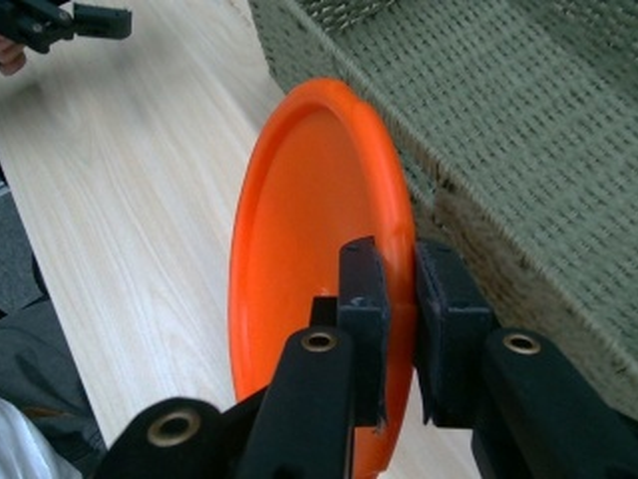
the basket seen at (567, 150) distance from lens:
33cm.
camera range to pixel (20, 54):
41cm.
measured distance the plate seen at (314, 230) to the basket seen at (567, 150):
25cm.
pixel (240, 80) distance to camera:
41cm.
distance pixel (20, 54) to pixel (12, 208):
103cm.
